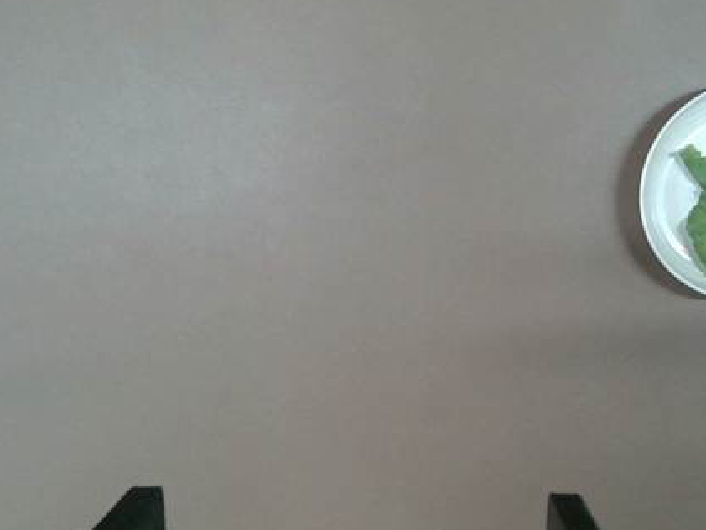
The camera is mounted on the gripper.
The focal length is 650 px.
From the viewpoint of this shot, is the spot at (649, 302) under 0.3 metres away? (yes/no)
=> No
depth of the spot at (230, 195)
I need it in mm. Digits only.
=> 621
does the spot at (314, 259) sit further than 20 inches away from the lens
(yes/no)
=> Yes
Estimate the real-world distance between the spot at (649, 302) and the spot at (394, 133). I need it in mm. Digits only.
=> 291
